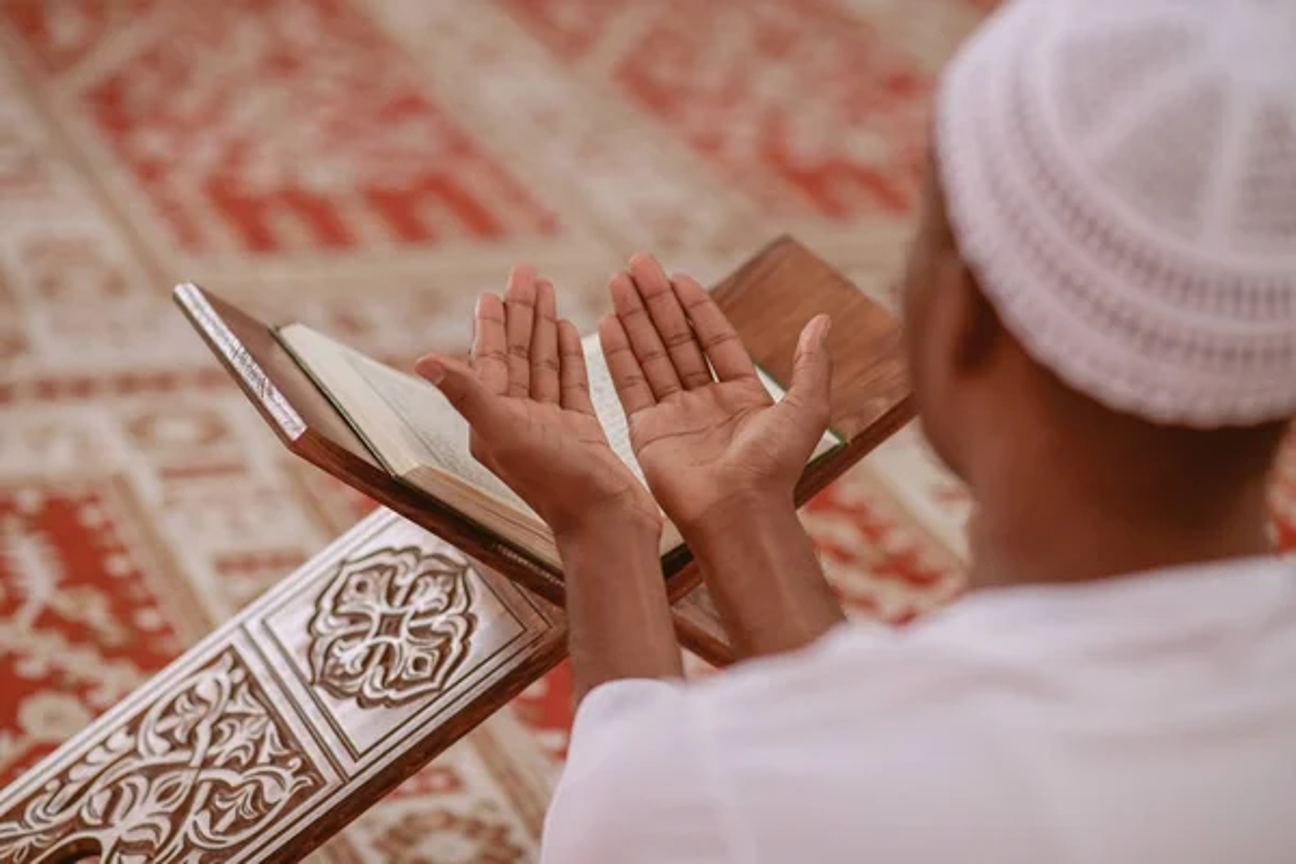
Prompt: The open book — real length, in feet?
Response: 1.1 ft

Prompt: What's the z-distance of the open book from the camera, in feet?
Response: 5.3 ft

